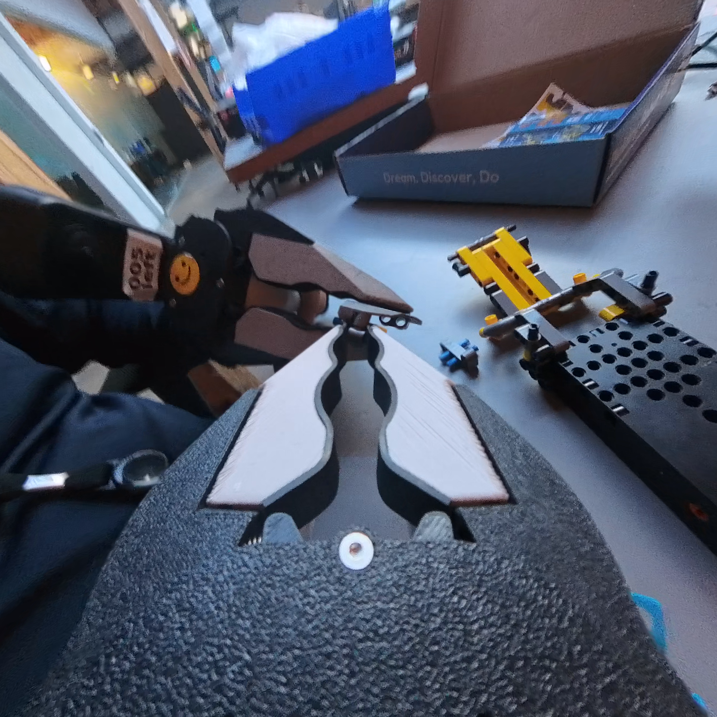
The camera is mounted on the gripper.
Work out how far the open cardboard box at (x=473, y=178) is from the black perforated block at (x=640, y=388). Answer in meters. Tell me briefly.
roughly 0.263 m
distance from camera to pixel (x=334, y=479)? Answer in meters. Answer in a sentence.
It's roughly 0.074 m from the lens.
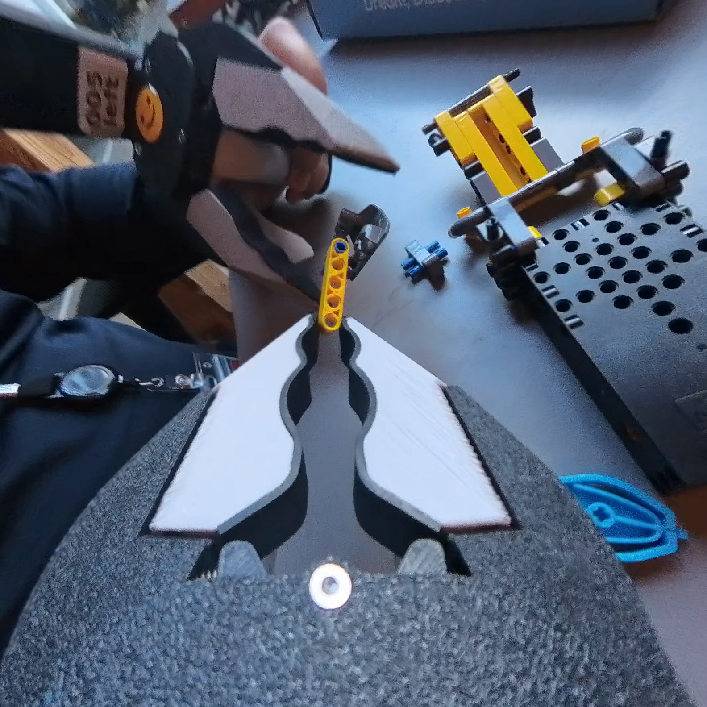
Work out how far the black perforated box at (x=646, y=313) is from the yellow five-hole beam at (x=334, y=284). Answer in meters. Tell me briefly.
roughly 0.111 m
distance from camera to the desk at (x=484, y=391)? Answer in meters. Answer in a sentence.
It's roughly 0.167 m from the lens.
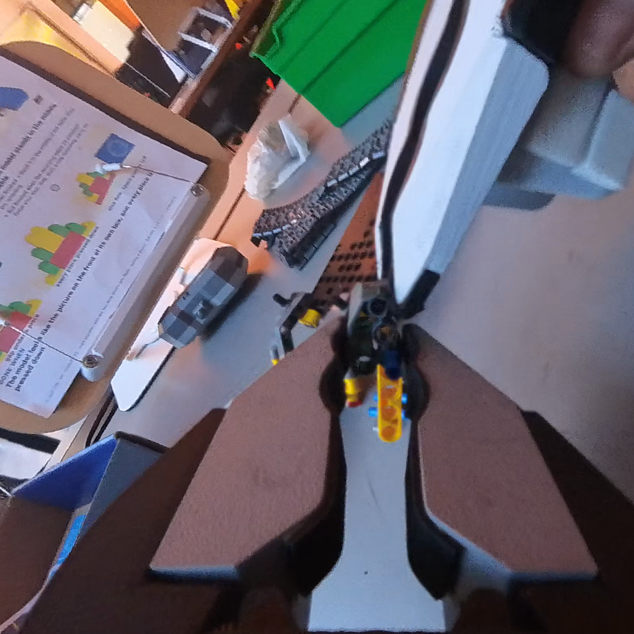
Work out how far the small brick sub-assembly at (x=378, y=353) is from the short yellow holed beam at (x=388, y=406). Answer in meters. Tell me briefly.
roughly 0.021 m
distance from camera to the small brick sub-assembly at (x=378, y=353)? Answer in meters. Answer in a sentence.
It's roughly 0.123 m from the lens.
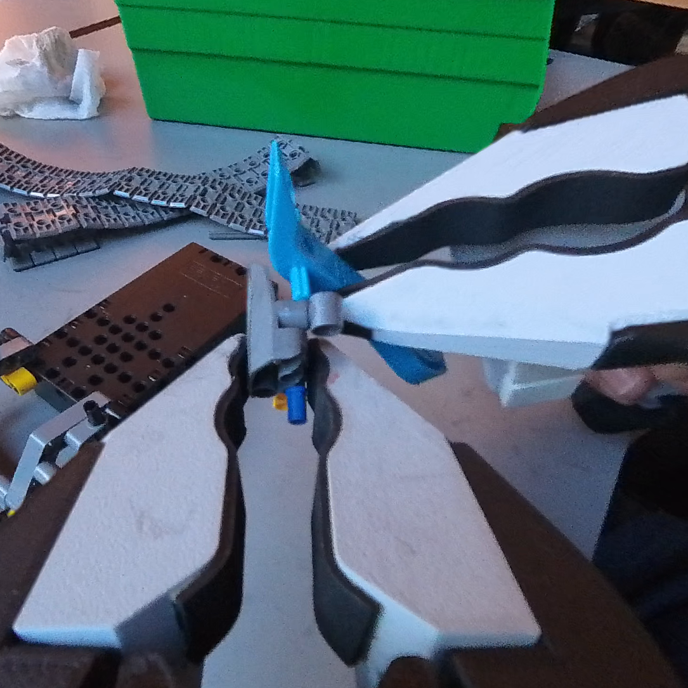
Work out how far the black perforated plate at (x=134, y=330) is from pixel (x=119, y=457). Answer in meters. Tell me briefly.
roughly 0.139 m
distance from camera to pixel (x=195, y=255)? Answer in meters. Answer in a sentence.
It's roughly 0.253 m from the lens.
